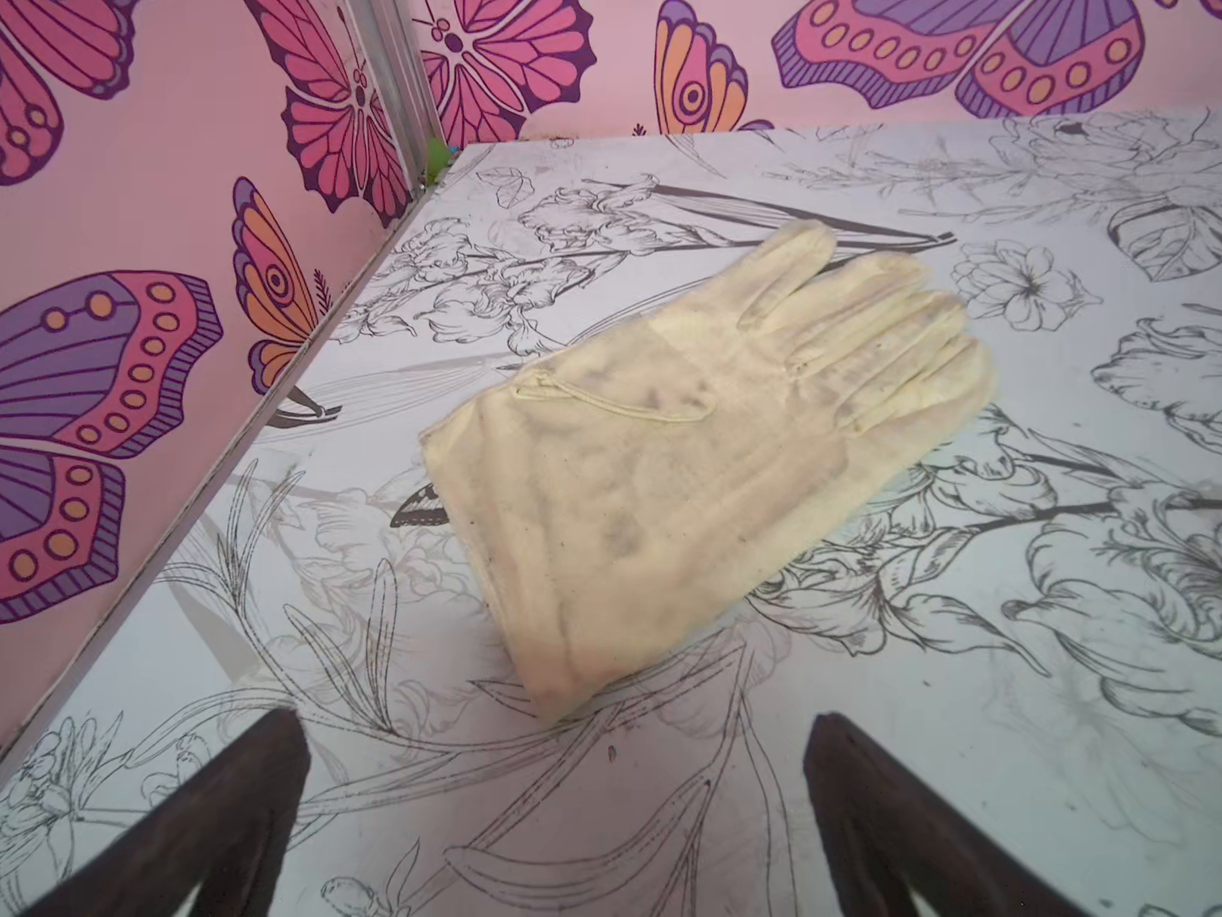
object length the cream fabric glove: 0.23 meters
